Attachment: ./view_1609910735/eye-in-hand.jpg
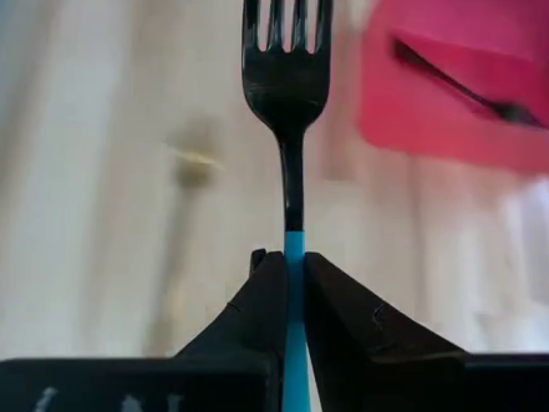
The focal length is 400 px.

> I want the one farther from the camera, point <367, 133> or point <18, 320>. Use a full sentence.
In this photo, of point <367, 133> and point <18, 320>, the more distant one is point <367, 133>.
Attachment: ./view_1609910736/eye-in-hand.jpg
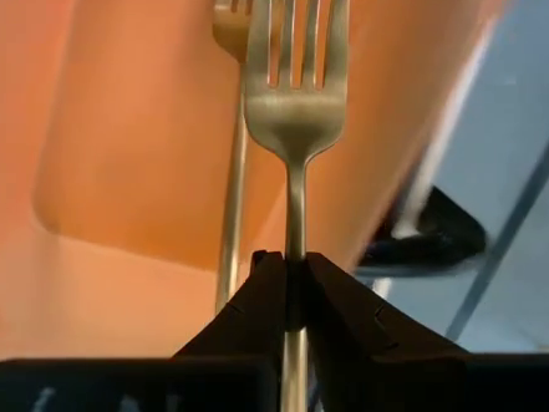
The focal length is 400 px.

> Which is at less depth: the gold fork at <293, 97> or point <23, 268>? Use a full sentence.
Between the gold fork at <293, 97> and point <23, 268>, the one that comes first in depth is the gold fork at <293, 97>.
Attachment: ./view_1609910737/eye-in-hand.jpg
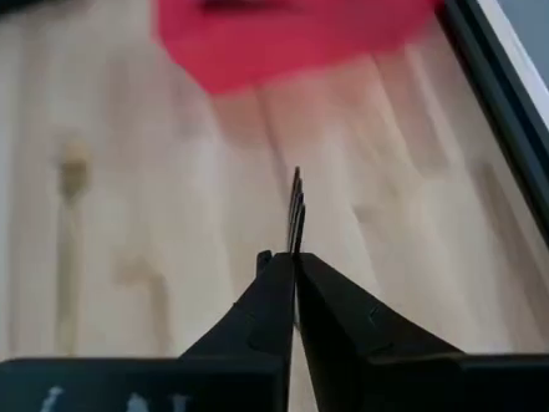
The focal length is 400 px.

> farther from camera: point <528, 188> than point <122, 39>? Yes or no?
no
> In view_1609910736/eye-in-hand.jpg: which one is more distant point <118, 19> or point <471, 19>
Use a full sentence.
When point <118, 19> and point <471, 19> are compared by camera distance, the farther is point <471, 19>.
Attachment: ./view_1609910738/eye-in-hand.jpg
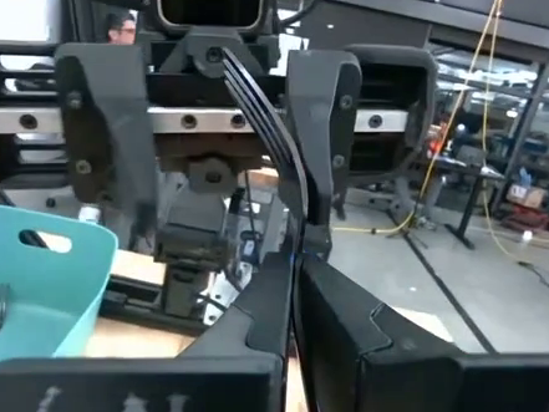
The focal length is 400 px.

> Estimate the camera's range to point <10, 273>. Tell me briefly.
The camera sees point <10, 273> at a depth of 44.7 cm.
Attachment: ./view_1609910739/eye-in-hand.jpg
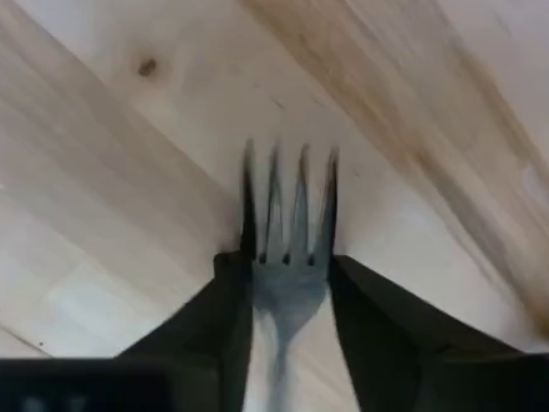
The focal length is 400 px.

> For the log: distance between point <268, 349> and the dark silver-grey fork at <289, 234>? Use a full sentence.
Taking depth into account, point <268, 349> and the dark silver-grey fork at <289, 234> are 3.9 cm apart.
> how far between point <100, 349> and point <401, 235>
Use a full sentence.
Taking depth into account, point <100, 349> and point <401, 235> are 9.1 cm apart.
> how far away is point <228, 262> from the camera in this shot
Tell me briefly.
The distance from the camera to point <228, 262> is 9.6 cm.
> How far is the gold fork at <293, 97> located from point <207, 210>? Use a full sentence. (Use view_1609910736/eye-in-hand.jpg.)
The distance separating the gold fork at <293, 97> and point <207, 210> is roughly 10.6 cm.
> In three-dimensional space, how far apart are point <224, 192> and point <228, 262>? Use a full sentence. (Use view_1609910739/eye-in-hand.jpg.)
Taking depth into account, point <224, 192> and point <228, 262> are 2.0 cm apart.
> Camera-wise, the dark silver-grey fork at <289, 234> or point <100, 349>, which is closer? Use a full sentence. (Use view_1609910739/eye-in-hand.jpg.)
Of point <100, 349> and the dark silver-grey fork at <289, 234>, the one nearer the lens is the dark silver-grey fork at <289, 234>.
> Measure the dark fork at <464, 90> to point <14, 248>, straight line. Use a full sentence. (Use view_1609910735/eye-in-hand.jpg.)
The straight-line distance between the dark fork at <464, 90> and point <14, 248> is 33.9 cm.
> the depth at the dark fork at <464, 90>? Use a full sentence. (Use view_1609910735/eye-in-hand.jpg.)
The camera is separated from the dark fork at <464, 90> by 32.4 cm.
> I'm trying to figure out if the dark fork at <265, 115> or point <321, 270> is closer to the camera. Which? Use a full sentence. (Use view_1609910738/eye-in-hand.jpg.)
Comparing how far the dark fork at <265, 115> and point <321, 270> are from the camera, the nearer is point <321, 270>.
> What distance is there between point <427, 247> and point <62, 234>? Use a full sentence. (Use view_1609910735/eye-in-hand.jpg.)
The real-world distance between point <427, 247> and point <62, 234> is approximately 23.8 cm.
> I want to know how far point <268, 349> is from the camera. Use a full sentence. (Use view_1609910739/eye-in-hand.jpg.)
Seen from the camera, point <268, 349> lies at a depth of 11.2 cm.
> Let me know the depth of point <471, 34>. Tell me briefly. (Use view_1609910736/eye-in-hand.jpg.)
The z-distance from the camera to point <471, 34> is 18.6 cm.
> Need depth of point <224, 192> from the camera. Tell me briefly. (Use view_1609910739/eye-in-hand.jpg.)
The depth of point <224, 192> is 8.5 cm.
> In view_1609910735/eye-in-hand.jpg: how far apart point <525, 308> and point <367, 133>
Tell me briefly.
distance from point <525, 308> to point <367, 133> is roughly 16.4 cm
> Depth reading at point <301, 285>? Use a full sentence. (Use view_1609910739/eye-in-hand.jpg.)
Relative to the camera, point <301, 285> sits at a depth of 10.0 cm.
